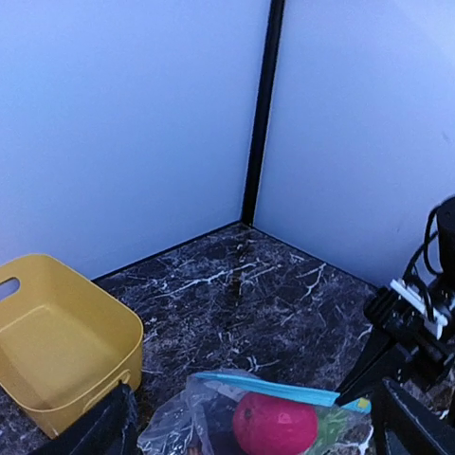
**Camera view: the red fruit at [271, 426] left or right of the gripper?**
right

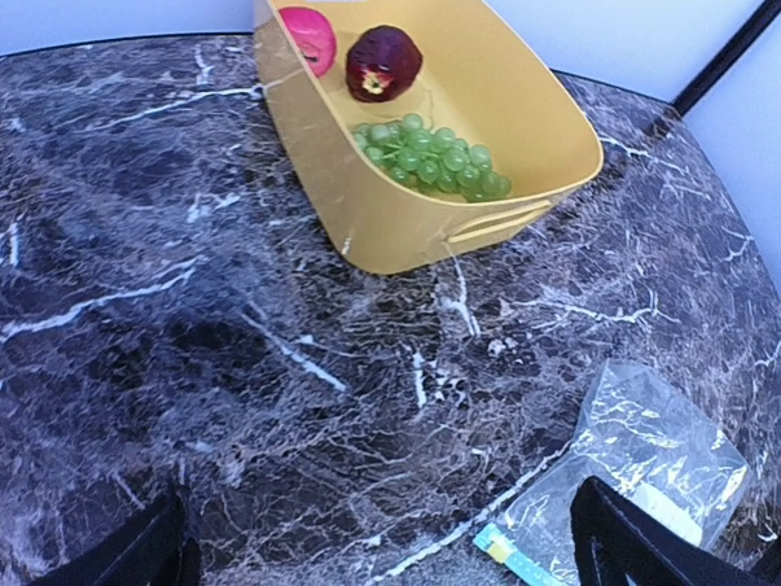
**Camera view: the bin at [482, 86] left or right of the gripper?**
right

